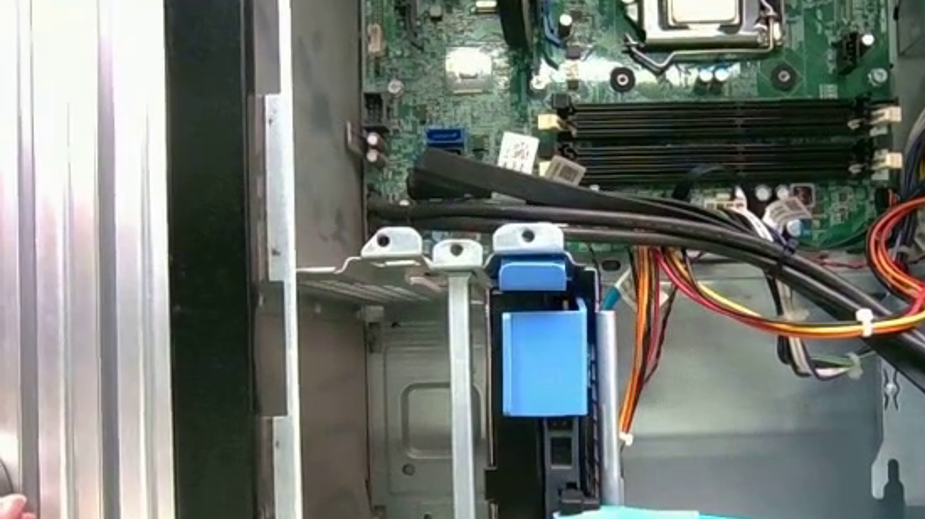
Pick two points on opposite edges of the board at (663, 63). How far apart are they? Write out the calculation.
True size ≈ 24.5 cm
Edge pixels: (364, 63), (888, 63)
Size in pixels = 888 - 364 = 524 px
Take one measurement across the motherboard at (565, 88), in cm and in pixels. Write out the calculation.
True size ≈ 24.5 cm
Edge pixels: (364, 88), (890, 88)
Size in pixels = 890 - 364 = 526 px
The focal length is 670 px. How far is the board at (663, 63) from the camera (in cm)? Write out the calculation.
Distance = focal length × true size / size in pixels = 670 × 24.5 / 524 = 31.3 cm
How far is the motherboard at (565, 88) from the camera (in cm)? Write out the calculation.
Distance = focal length × true size / size in pixels = 670 × 24.5 / 526 = 31.2 cm
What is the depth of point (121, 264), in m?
0.324
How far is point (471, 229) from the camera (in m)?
0.245
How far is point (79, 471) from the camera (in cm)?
32.4
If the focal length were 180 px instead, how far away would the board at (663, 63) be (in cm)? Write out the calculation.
Distance = focal length × true size / size in pixels = 180 × 24.5 / 524 = 8.4 cm
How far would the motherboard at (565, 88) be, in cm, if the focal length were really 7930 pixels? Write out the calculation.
Distance = focal length × true size / size in pixels = 7930 × 24.5 / 526 = 369.4 cm
